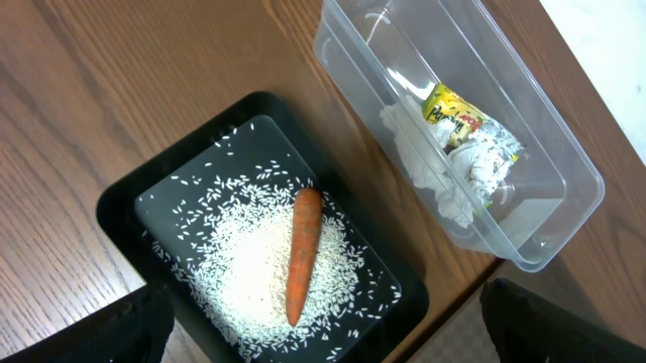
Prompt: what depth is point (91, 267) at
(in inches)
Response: 11.4 inches

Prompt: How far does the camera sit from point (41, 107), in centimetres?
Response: 29.5 centimetres

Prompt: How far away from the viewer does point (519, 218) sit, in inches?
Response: 14.5 inches

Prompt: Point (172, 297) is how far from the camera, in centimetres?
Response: 29.5 centimetres

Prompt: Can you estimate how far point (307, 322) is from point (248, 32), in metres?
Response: 0.306 metres

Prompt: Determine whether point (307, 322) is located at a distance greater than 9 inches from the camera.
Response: yes

